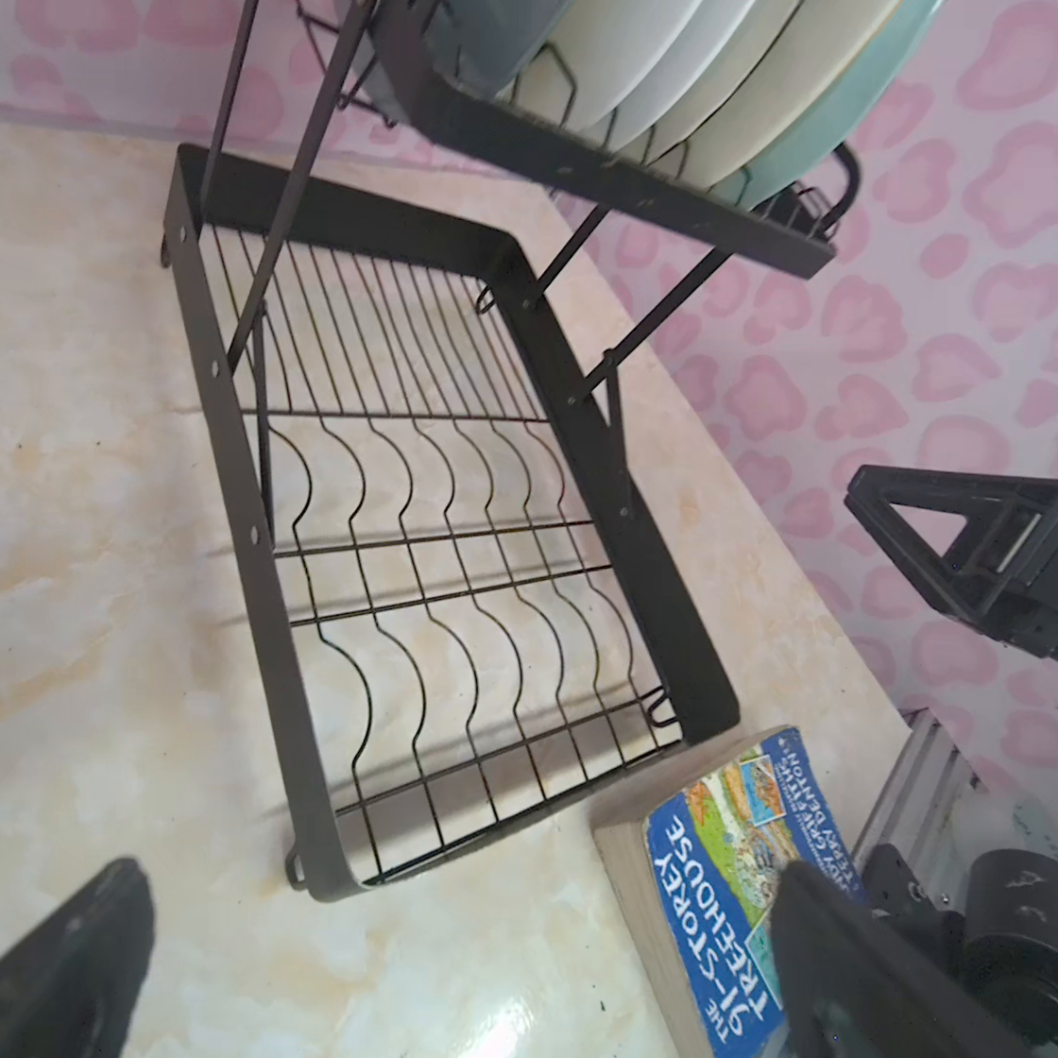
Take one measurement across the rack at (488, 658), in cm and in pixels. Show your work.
Actual size ~ 31.7 cm
Edges: (357, 891), (527, 117)
Size in pixels = sqrt((527 - 357)**2 + (891 - 117)**2) = 792 px
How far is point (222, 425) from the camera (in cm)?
33.5
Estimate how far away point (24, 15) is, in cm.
40.8
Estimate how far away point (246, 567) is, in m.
0.32
